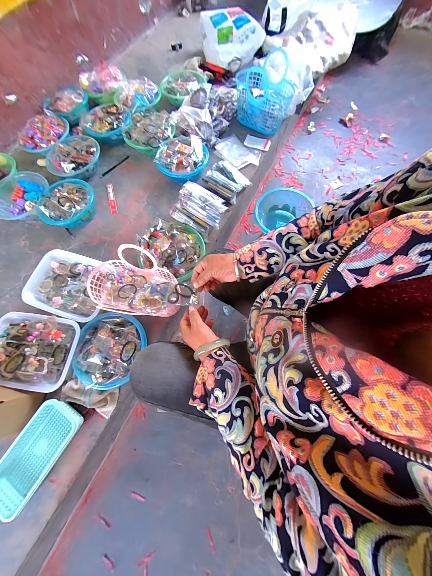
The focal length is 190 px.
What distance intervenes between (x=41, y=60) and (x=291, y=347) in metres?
1.78

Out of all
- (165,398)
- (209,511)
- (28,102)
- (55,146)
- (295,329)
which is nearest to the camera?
(295,329)

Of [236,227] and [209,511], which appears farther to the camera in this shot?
[236,227]

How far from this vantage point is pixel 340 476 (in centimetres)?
14.8

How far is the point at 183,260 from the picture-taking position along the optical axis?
0.70 metres

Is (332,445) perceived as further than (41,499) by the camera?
No

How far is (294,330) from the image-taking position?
0.23 metres

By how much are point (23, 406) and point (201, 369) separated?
579mm

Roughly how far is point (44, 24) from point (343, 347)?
6.179ft

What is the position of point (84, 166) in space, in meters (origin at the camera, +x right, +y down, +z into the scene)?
(-0.589, -0.543, 0.867)

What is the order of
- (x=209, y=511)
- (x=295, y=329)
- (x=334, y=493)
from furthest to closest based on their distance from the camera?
(x=209, y=511)
(x=295, y=329)
(x=334, y=493)

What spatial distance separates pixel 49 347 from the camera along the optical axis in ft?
1.98

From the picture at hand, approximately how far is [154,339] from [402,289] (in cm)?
66.0

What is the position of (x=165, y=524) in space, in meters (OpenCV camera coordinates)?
(-0.171, 0.807, 0.660)

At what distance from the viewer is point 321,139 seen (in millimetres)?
1222

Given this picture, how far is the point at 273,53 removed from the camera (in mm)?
859

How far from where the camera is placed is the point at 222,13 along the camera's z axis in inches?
46.28

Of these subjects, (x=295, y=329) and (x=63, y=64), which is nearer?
(x=295, y=329)

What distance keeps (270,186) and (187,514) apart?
1520 millimetres

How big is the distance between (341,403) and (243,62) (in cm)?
180.7

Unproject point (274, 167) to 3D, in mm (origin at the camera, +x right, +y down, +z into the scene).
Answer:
(350, -722, 1158)

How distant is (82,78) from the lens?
40.61 inches

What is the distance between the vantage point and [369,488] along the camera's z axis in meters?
0.14
